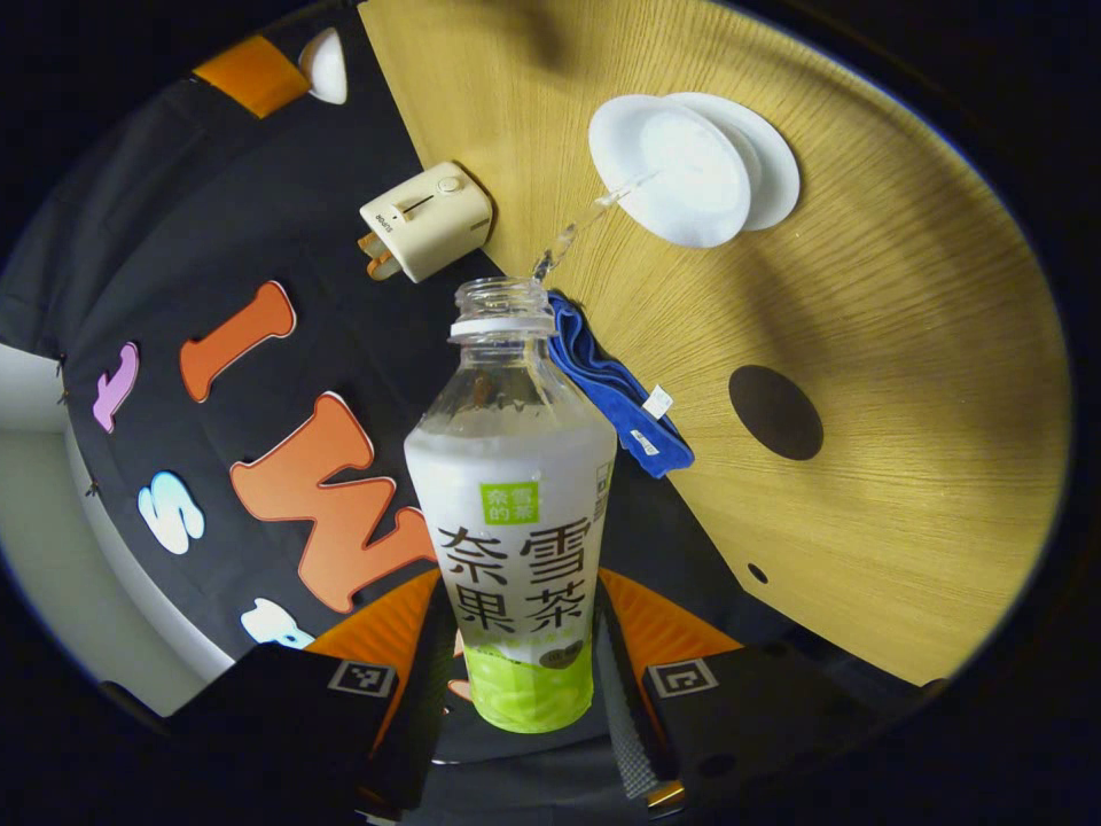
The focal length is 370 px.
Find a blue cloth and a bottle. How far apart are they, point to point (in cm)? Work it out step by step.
Blue cloth: pixel (608, 382), depth: about 47.4 cm
Bottle: pixel (512, 439), depth: about 8.2 cm
Gap across the image: about 13.7 cm
Depth gap = 47.4 - 8.2 = 39.2 cm
Straight-line distance = sqrt(gap across the image^2 + depth gap^2) = sqrt(13.7^2 + 39.2^2) = 41.5 cm
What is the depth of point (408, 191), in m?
0.373
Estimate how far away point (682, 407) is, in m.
0.392
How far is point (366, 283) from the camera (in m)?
0.563
